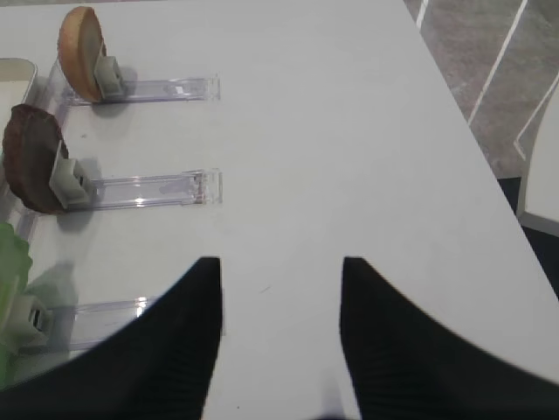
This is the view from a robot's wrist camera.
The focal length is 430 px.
[INFO] range to the patty: 335mm
[INFO] the spot at (38, 186) camera distance: 341mm
